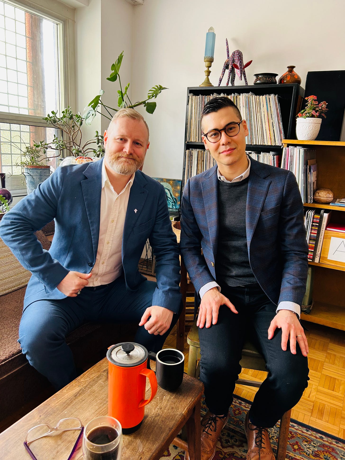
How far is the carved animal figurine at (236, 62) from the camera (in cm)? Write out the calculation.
Endpoints: (227, 38), (218, 86)
True size ≈ 36.1 cm
Apparent size = √((227 - 218)² + (86 - 38)²) = 49 px
Focal length ≈ 320 px
Distance = focal length · true size / apparent size = 320 · 36.1 / 49 = 235.8 cm
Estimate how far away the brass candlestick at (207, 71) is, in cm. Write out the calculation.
Endpoints: (206, 56), (206, 86)
True size ≈ 23.6 cm
Apparent size = 86 - 56 = 30 px
Distance = focal length · true size / apparent size = 320 · 23.6 / 30 = 251.7 cm
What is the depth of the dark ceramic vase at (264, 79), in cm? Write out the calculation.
Endpoints: (253, 75), (278, 75)
True size ≈ 17.2 cm
Apparent size = 278 - 253 = 25 px
Distance = focal length · true size / apparent size = 320 · 17.2 / 25 = 220.2 cm
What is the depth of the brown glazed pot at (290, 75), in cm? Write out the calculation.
Endpoints: (278, 80), (301, 80)
True size ≈ 15.8 cm
Apparent size = 301 - 278 = 23 px
Distance = focal length · true size / apparent size = 320 · 15.8 / 23 = 219.8 cm
